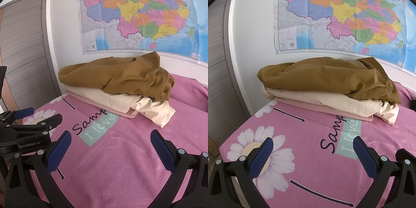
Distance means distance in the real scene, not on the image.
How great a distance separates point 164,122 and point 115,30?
1.578 feet

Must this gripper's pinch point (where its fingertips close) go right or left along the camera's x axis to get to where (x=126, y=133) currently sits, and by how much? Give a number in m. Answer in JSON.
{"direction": "right", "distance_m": 0.042}

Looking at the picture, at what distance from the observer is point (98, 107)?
0.304 metres

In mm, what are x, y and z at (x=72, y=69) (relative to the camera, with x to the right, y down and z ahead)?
(-151, -161, 427)

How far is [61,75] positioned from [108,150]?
0.368 m

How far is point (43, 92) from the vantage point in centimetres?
119.5

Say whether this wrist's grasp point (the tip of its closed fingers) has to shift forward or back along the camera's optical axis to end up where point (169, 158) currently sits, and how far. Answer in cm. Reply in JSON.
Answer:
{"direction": "back", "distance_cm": 7.1}

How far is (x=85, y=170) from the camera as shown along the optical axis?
15.3 centimetres

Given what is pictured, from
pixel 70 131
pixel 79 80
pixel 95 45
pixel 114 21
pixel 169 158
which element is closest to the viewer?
pixel 169 158

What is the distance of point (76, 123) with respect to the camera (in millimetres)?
266

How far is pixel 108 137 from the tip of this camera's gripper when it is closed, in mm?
95

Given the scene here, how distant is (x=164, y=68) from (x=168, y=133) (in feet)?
0.937

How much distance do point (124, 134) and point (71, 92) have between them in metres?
0.296

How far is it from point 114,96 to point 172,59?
0.982ft

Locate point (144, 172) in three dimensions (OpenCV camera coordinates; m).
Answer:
(0.070, 0.122, 0.132)

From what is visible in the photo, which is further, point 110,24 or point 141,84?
point 110,24

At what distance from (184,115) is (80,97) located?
0.362 meters

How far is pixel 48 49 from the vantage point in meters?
1.068

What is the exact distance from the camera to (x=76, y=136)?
228 millimetres

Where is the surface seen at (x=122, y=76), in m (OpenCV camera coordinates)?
(0.039, -0.059, 0.206)

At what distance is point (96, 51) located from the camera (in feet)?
1.893

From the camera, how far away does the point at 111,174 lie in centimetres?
14.2

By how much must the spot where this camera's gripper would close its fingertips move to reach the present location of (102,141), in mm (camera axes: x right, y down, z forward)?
(-14, 48, 78)

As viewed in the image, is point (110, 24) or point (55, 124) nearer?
point (55, 124)

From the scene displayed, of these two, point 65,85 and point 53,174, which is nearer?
point 53,174

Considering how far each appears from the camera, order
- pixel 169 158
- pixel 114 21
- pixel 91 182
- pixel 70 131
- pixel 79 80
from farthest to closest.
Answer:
pixel 114 21
pixel 79 80
pixel 70 131
pixel 91 182
pixel 169 158

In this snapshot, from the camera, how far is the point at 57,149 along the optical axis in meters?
0.074
